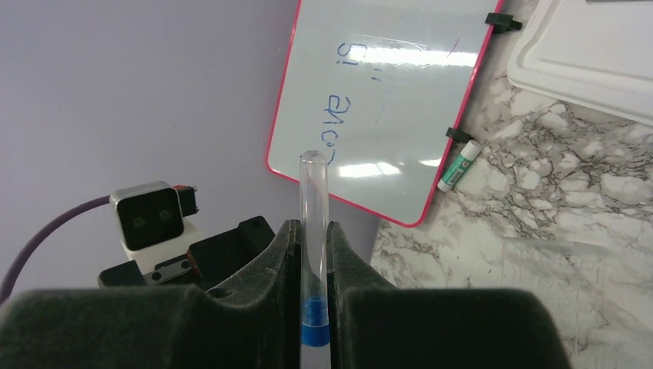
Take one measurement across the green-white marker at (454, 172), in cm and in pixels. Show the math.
Actual span ~ 8.2 cm
Opposite edges: (441, 190), (477, 142)
Span in the image = sqrt((477 - 441)**2 + (190 - 142)**2) = 60 px
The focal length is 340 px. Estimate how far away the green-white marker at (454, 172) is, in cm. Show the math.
Distance from the camera = focal length * actual span / span in the image = 340 * 8.2 / 60 = 46.5 cm
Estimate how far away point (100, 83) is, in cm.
52.3
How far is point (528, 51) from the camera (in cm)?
39.2
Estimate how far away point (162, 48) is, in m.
0.539
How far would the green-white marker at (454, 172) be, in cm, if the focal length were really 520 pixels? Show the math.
Distance from the camera = focal length * actual span / span in the image = 520 * 8.2 / 60 = 71.1 cm
